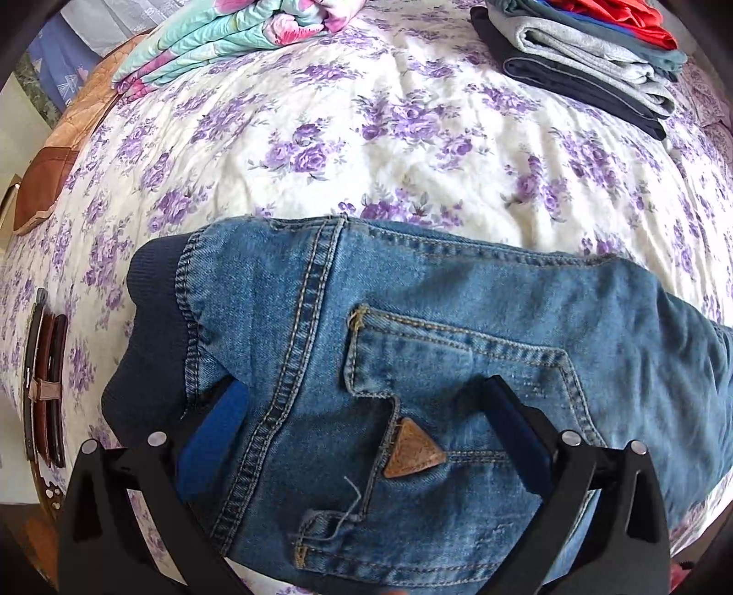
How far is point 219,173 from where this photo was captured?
0.513 ft

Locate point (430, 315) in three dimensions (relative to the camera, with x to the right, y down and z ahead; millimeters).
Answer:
(23, 5, 98)

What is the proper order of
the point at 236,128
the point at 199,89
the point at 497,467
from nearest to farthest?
the point at 497,467
the point at 236,128
the point at 199,89

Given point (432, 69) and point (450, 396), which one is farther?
point (432, 69)

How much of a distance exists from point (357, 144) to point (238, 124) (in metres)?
0.100

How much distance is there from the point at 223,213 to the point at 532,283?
6.41 inches

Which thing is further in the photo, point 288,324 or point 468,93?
point 468,93

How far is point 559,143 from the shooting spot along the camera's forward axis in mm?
150

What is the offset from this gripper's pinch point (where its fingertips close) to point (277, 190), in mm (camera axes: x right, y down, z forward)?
(-48, -97, 14)

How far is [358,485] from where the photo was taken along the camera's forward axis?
89mm

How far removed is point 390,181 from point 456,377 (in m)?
0.112

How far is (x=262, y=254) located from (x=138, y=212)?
175 mm

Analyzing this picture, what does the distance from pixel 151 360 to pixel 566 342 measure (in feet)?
0.549

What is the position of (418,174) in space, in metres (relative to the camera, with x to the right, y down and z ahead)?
(0.032, -0.074, 0.150)

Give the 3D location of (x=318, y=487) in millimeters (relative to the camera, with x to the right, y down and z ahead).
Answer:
(-17, 70, 88)

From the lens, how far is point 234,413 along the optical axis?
0.086m

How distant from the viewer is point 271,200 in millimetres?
142

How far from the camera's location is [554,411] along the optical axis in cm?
8.8

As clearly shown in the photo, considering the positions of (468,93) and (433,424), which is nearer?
(433,424)

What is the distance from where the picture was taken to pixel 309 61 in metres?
0.187

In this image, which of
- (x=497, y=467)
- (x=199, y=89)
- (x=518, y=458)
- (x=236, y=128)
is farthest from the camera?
(x=199, y=89)

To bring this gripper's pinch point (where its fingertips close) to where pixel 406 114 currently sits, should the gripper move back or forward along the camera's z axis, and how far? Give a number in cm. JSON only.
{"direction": "forward", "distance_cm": 3.7}

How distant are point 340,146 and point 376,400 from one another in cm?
14.5

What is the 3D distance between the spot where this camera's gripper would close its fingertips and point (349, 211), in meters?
0.083

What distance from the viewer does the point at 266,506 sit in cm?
8.4

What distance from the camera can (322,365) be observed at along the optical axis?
0.310 feet

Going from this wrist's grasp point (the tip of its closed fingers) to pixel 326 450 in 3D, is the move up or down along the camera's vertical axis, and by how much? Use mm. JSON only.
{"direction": "down", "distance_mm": 19}
